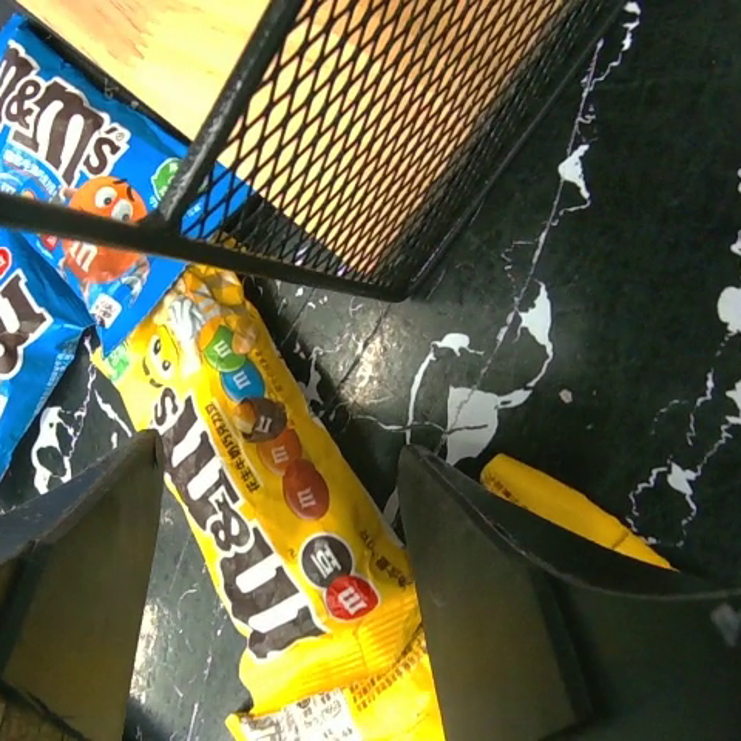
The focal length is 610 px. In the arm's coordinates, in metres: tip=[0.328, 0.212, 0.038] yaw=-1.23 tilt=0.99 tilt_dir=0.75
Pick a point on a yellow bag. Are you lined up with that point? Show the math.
Yellow bag: at (311, 571)
Going straight down, the gripper lands at: (276, 455)
Offset right in the image ≈ 0.011 m
Offset up in the image ≈ -0.027 m
Image right, in the arm's axes = (cos(yaw), sin(yaw)) = (cos(-1.23), sin(-1.23)) = (0.334, -0.942)
Image up, in the arm's axes = (-sin(yaw), cos(yaw)) = (0.942, 0.334)
Move = offset right * image right + offset up * image up = 0.011 * (0.334, -0.942) + (-0.027) * (0.942, 0.334) = (-0.022, -0.019) m
Goal = tip + move = (0.328, 0.212) + (-0.022, -0.019) = (0.306, 0.193) m
Length of the move = sqrt((-0.022)^2 + (-0.019)^2) = 0.029 m
Lined up (within 0.02 m)? 0.029 >= 0.02, so no
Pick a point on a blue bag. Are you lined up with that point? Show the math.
Blue bag: at (5, 354)
Going straight down, the gripper lands at: (276, 455)
Offset right in the image ≈ -0.107 m
Offset up in the image ≈ 0.028 m
Image right, in the arm's axes = (cos(yaw), sin(yaw)) = (cos(-1.23), sin(-1.23)) = (0.334, -0.942)
Image up, in the arm's axes = (-sin(yaw), cos(yaw)) = (0.942, 0.334)
Move = offset right * image right + offset up * image up = -0.107 * (0.334, -0.942) + 0.028 * (0.942, 0.334) = (-0.009, 0.110) m
Goal = tip + move = (0.328, 0.212) + (-0.009, 0.110) = (0.319, 0.322) m
Length of the move = sqrt((-0.009)^2 + 0.110^2) = 0.110 m
Lined up (within 0.02 m)? 0.110 >= 0.02, so no
